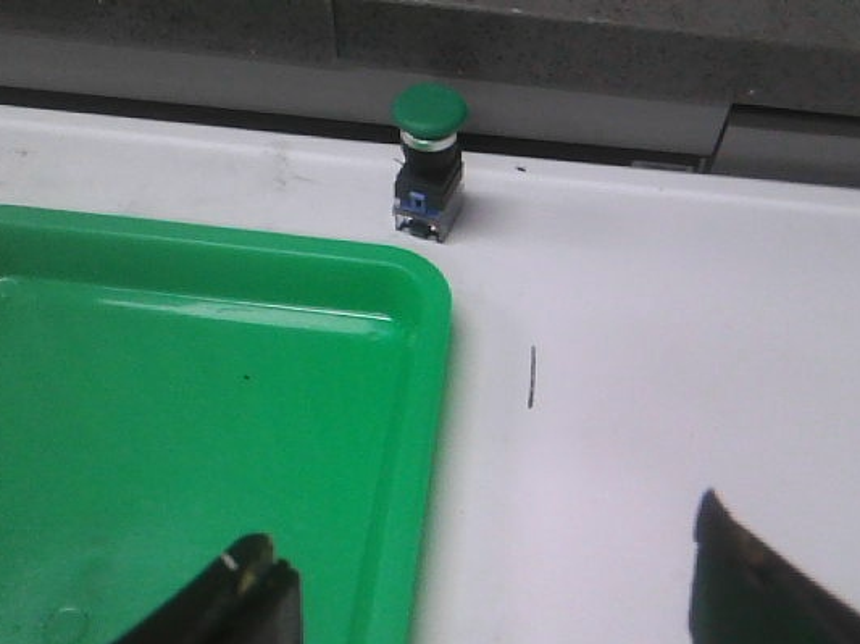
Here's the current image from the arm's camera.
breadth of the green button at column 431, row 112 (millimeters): 37
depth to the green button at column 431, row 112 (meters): 0.394
